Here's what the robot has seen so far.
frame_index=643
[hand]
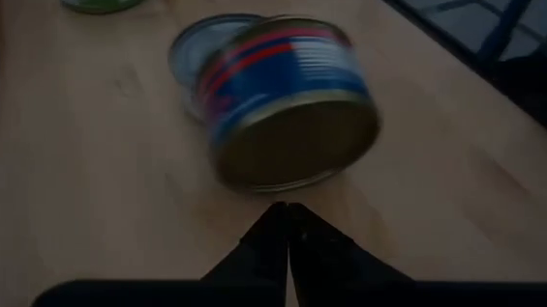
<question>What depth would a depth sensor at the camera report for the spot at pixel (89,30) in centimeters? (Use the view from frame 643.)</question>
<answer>25.8 centimetres</answer>
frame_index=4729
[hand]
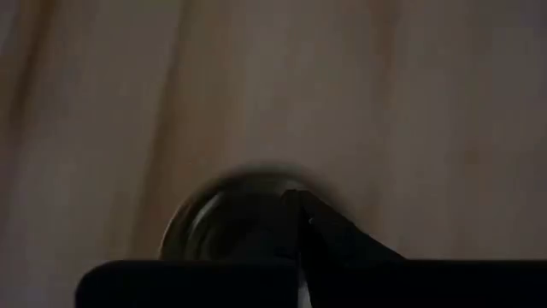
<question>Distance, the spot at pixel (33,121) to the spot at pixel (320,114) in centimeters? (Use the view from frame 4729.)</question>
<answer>16.1 centimetres</answer>
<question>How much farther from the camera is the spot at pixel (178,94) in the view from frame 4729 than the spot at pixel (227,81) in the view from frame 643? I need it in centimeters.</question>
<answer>3.1 centimetres</answer>
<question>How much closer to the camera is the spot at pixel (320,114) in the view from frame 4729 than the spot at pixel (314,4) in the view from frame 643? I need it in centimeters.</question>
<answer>13.5 centimetres</answer>
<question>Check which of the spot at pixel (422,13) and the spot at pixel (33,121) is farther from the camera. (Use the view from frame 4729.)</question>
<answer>the spot at pixel (422,13)</answer>
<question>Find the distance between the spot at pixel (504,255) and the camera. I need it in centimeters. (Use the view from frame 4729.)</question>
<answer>16.6 centimetres</answer>
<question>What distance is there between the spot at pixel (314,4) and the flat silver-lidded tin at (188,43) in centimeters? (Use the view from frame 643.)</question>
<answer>15.3 centimetres</answer>
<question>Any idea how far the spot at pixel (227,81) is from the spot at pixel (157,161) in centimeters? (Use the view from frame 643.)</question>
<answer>8.4 centimetres</answer>
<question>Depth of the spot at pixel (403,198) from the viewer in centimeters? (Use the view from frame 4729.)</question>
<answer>16.4 centimetres</answer>
